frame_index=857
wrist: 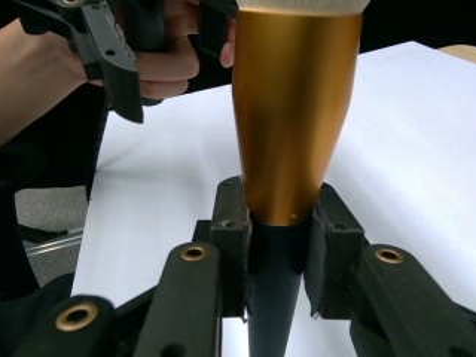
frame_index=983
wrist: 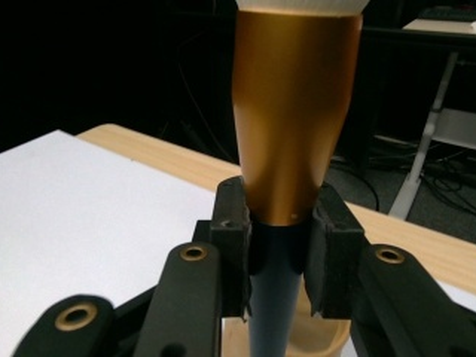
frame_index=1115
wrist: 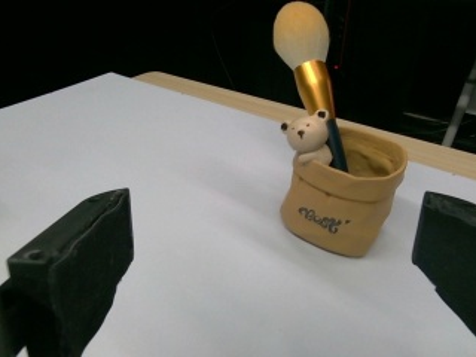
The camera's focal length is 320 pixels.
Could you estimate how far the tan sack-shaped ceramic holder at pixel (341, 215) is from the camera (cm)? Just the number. 22
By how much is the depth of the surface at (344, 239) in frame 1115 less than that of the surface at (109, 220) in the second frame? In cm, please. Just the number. 14
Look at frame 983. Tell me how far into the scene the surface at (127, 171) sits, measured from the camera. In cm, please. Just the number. 47
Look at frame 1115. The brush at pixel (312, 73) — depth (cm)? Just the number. 24
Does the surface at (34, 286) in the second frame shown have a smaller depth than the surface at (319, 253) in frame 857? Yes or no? No
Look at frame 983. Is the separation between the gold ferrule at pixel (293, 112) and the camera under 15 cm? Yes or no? Yes
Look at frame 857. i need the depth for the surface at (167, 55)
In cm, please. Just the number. 23
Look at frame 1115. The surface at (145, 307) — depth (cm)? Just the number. 22
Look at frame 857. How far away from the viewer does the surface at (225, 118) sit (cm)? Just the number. 41
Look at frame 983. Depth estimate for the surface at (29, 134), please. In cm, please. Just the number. 90
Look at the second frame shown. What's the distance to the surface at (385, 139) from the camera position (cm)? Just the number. 188
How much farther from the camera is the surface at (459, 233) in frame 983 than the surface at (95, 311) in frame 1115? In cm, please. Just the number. 128
